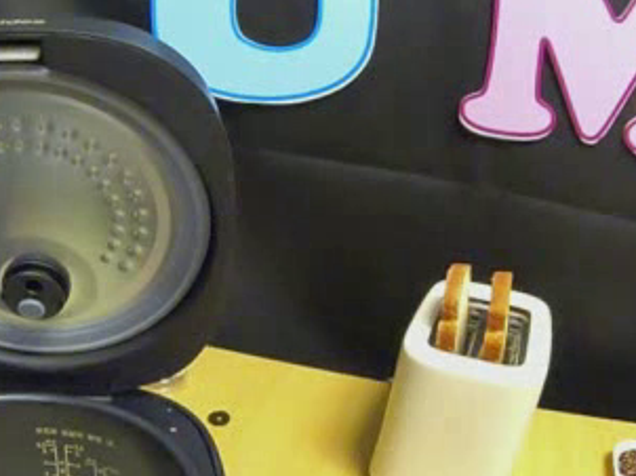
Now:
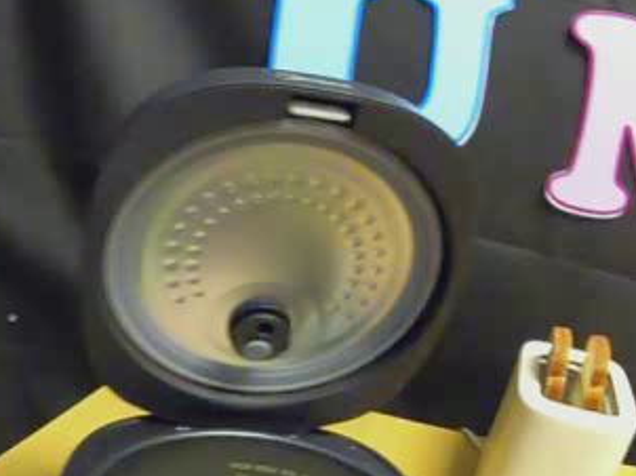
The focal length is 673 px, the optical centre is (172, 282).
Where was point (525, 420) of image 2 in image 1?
[413, 372]
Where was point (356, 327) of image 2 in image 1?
[133, 279]
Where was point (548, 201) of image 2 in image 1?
[463, 125]
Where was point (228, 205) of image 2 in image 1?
out of view
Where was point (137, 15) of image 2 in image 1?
out of view
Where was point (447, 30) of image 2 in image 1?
out of view
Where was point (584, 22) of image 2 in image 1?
out of view
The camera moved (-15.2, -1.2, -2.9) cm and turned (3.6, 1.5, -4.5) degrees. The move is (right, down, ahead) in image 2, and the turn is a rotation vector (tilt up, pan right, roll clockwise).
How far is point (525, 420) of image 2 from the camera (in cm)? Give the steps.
In image 1: (413, 372)
Lens distortion: too large to triangulate
Depth ~ 54.4 cm
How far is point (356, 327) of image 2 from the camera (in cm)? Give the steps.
In image 1: (133, 279)
Lens distortion: too large to triangulate
Depth ~ 43.0 cm
